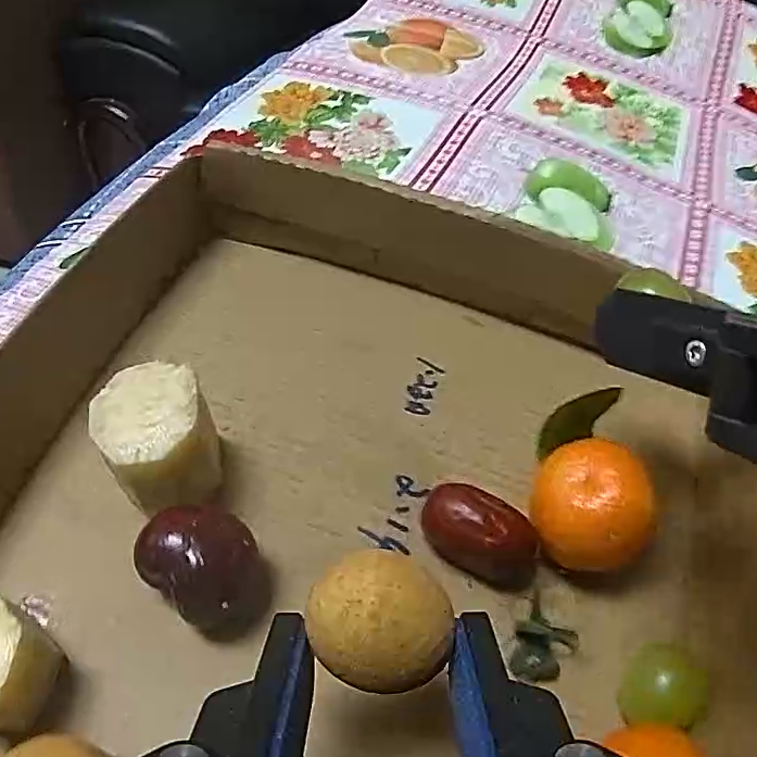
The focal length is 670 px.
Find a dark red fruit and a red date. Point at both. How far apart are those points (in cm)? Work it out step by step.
Dark red fruit: at (201, 564), depth ~ 14.4 cm
Red date: at (478, 531), depth ~ 16.1 cm
Gap across the image ~ 6.4 cm
Depth gap = 16.1 - 14.4 = 1.7 cm
Total distance = sqrt(gap across the image**2 + depth gap**2) = sqrt(6.4**2 + 1.7**2) = 6.6 cm
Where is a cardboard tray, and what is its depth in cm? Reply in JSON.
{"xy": [87, 292], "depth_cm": 18.6}
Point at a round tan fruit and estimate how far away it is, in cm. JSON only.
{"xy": [380, 613], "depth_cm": 11.0}
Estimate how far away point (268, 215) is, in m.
0.23
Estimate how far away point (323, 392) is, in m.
0.20
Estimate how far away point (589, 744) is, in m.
0.08
